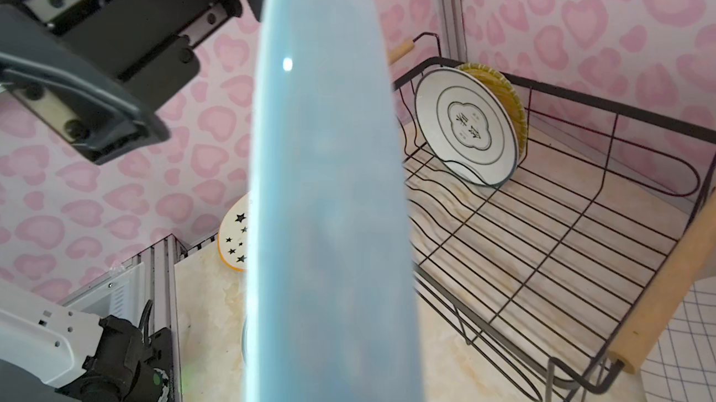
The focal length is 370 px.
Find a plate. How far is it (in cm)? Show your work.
Location: (462, 119)
Edges: (433, 71), (500, 184)
Size in the image = sqrt((500 - 433)^2 + (184 - 71)^2) = 131 px
Physical size: about 19.4 cm
Distance = focal length * physical size / size in the image = 370 * 19.4 / 131 = 54.8 cm
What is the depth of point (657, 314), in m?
0.247
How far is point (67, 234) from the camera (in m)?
0.701
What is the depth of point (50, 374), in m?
0.416
